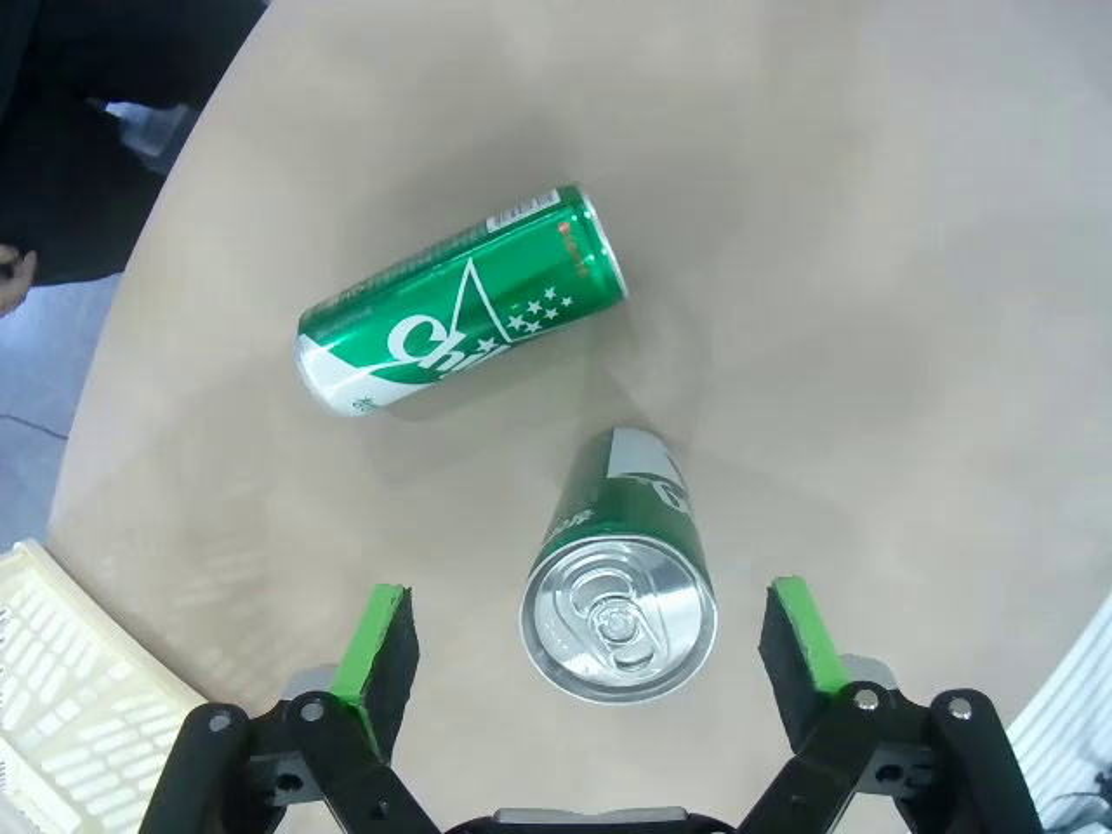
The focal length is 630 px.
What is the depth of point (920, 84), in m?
0.236
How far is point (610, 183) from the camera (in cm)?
26.1
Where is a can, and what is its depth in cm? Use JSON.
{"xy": [530, 270], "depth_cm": 22.7}
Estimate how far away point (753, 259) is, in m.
0.260
